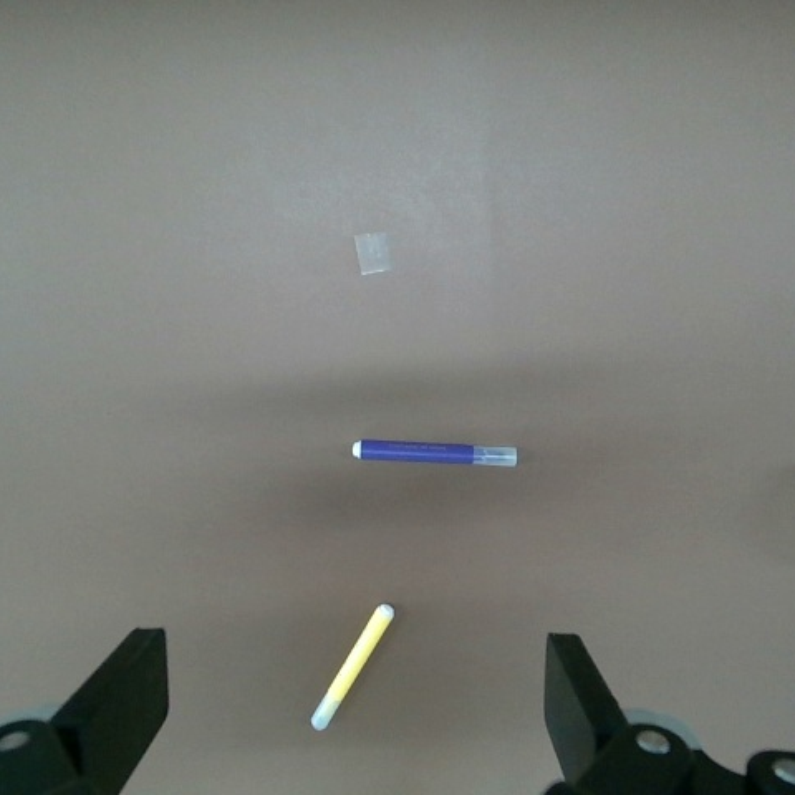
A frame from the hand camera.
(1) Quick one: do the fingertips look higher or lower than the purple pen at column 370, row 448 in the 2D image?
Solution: Lower.
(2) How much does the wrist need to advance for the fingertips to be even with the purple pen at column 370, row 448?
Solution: 36.1 cm.
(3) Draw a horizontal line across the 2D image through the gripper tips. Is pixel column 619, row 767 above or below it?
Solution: Below.
